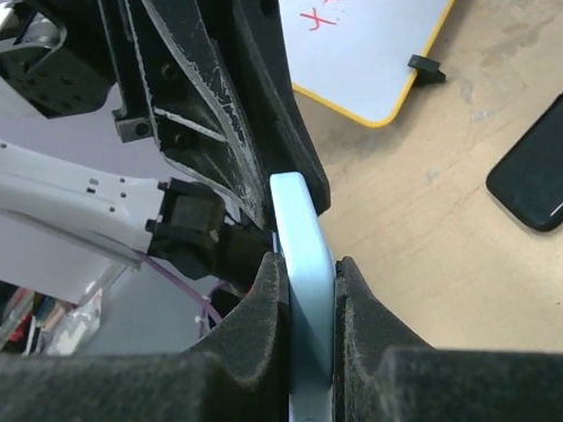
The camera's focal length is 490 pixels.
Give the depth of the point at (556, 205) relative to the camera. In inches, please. About 13.1 inches from the camera.
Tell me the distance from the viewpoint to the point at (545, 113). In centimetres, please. Maybe 37.1 centimetres.
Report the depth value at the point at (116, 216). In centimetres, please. I'd estimate 48.4 centimetres.
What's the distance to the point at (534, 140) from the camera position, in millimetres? Approximately 371 millimetres.
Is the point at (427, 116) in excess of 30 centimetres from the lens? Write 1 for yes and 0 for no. 1
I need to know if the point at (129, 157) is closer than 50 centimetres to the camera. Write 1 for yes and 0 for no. 0
